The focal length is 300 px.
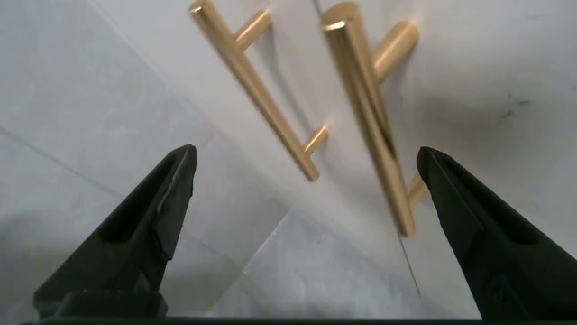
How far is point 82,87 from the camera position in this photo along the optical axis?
0.43 meters

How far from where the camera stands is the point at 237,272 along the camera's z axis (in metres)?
0.80

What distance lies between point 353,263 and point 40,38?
2.418ft

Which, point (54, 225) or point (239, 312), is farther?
point (239, 312)

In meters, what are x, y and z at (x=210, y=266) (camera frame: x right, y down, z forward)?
(-0.195, 0.260, 0.736)

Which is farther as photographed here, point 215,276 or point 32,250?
point 215,276

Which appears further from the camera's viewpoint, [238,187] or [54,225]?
[238,187]

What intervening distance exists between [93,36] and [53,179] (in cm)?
22.3

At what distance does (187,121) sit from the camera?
0.54 metres

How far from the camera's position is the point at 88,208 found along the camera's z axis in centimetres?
49.8

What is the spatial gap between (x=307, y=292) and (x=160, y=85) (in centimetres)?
60.6

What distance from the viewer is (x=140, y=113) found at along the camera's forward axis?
1.604ft

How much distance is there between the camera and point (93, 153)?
1.540ft

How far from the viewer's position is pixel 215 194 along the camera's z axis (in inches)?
25.44

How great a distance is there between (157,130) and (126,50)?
0.14m

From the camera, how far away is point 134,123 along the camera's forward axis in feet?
1.60

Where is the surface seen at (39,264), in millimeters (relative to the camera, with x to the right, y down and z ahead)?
(-419, 172, 494)

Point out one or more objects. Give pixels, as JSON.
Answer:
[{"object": "handle", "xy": [370, 126]}]
